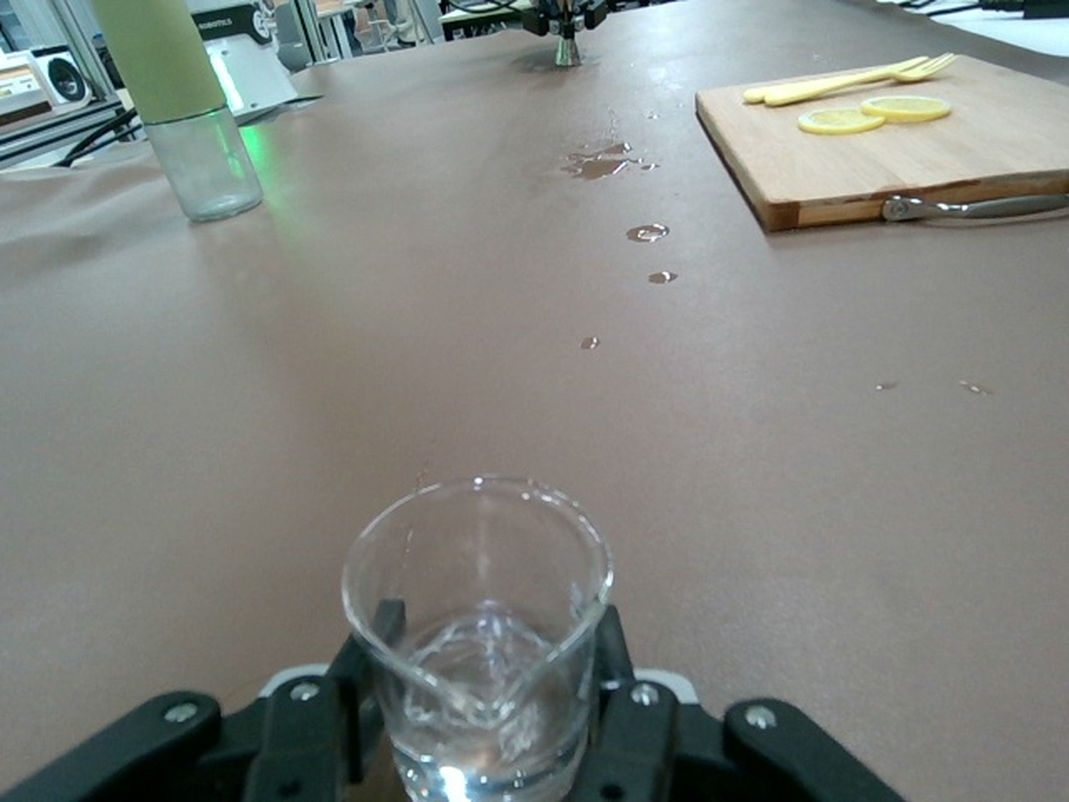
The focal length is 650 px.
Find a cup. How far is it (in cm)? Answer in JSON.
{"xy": [478, 634], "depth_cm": 16.9}
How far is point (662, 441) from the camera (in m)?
0.230
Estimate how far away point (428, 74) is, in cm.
113.4
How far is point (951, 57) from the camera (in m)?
0.557
